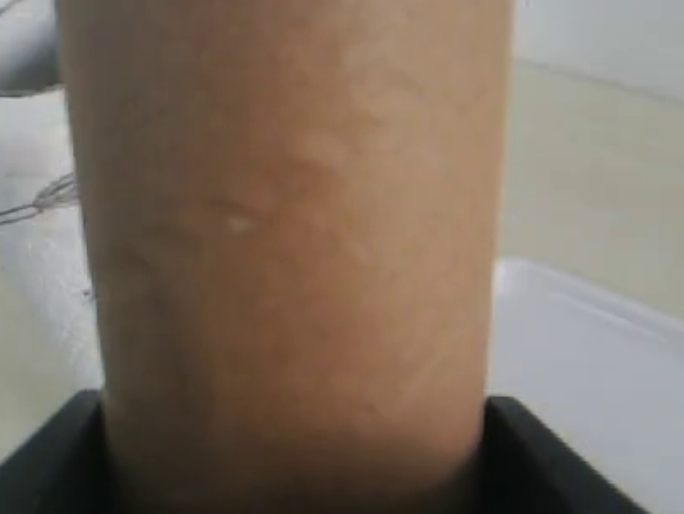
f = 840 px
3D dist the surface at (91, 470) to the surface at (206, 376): 2.7 centimetres
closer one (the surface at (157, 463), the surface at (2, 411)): the surface at (157, 463)
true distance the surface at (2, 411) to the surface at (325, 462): 39.1 centimetres
